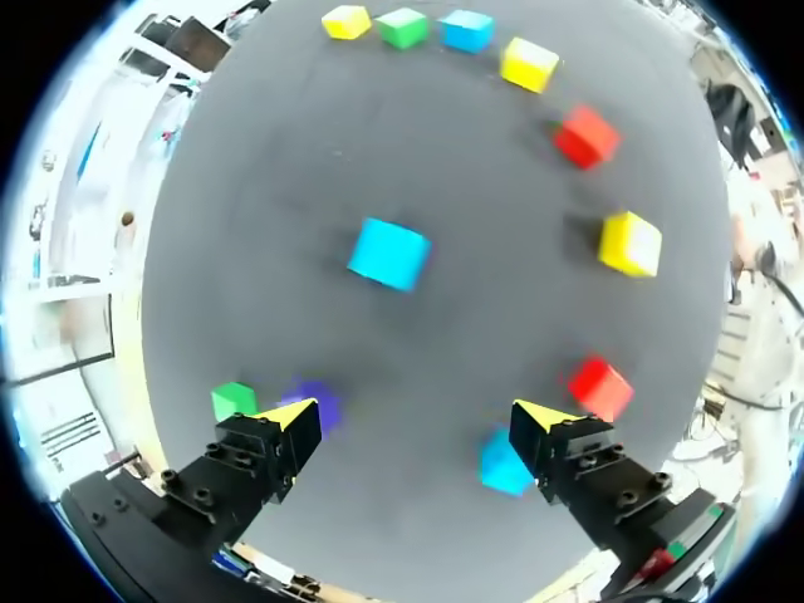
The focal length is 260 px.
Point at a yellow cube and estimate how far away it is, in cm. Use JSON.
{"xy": [632, 241], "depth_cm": 11.3}
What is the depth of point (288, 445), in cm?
7.1
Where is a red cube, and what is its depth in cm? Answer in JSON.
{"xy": [587, 138], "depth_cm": 11.0}
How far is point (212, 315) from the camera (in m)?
0.192
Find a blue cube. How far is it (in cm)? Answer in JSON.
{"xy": [390, 256], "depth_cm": 13.4}
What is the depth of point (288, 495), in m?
0.203
